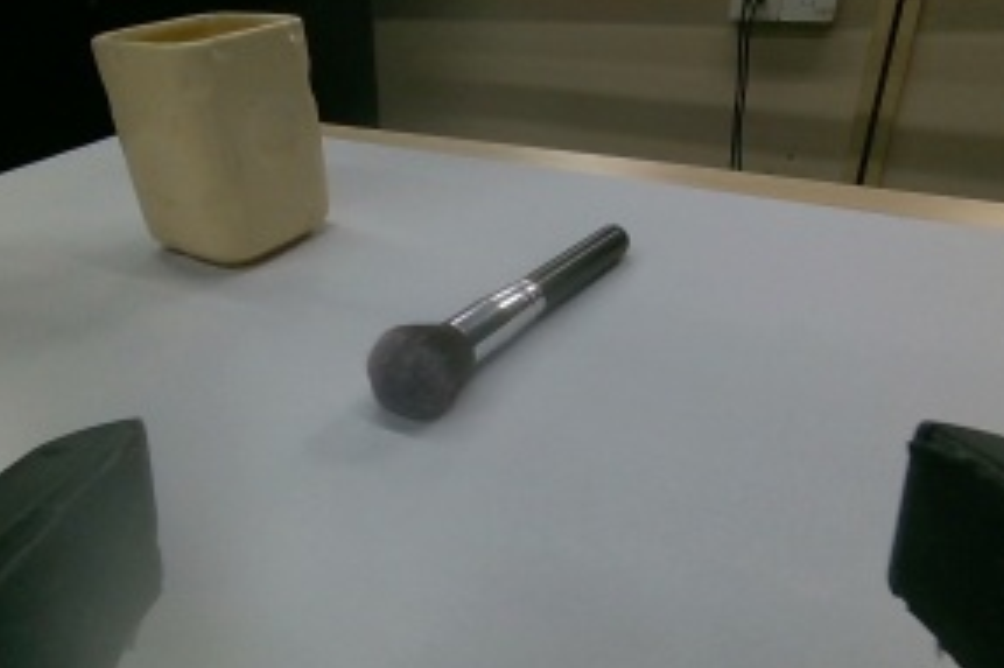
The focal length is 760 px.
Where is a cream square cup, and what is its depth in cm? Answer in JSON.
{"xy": [204, 75], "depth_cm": 33.6}
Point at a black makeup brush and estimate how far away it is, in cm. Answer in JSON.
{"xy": [425, 358], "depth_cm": 25.9}
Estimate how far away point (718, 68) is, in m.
1.383
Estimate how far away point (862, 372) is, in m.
0.274
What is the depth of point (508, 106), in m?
1.639
